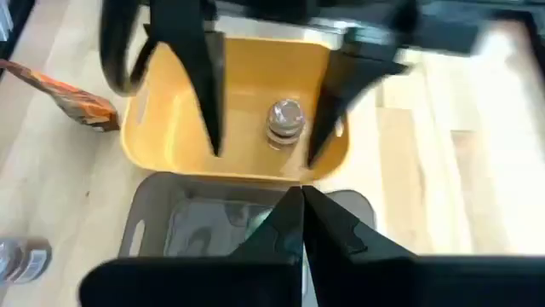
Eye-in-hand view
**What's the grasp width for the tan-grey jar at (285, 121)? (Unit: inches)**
1.6

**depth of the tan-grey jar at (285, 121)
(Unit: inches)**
11.1

